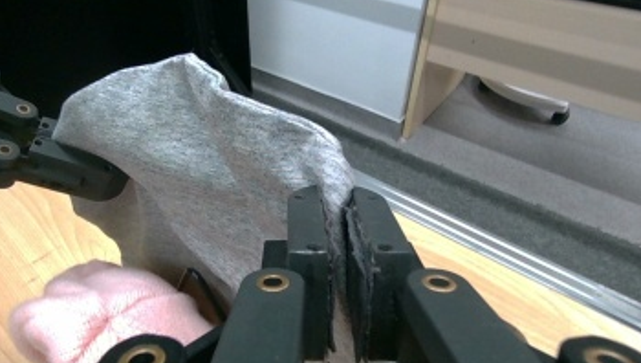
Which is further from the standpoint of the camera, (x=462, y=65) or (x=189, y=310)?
(x=462, y=65)

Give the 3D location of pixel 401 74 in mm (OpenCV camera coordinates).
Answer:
(278, -368, 1398)

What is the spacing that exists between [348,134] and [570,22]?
2.508ft

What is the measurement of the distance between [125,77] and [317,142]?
7.5 centimetres

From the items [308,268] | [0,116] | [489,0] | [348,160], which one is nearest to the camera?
[308,268]

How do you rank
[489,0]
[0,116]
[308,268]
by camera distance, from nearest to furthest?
[308,268] < [0,116] < [489,0]

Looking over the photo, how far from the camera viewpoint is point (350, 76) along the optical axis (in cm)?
153.2

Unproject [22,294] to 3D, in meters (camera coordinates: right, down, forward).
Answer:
(-0.285, 0.108, 0.360)

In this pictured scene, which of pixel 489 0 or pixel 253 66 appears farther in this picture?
pixel 253 66

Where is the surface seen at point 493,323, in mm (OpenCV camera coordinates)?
(25, 21, 59)

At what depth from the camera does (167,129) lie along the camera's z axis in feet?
0.453

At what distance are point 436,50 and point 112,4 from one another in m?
1.059

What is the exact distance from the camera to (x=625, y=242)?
119.1 centimetres

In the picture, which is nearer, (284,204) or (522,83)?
(284,204)

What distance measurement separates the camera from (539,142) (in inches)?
60.88

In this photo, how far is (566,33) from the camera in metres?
1.084

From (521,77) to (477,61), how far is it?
13.6 cm

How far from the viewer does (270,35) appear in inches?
65.29

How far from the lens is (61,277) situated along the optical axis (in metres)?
0.168

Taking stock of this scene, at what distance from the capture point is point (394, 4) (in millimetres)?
1279

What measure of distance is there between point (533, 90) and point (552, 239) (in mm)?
438

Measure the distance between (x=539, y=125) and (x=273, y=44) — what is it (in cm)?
111.9

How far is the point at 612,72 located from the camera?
107.1 cm
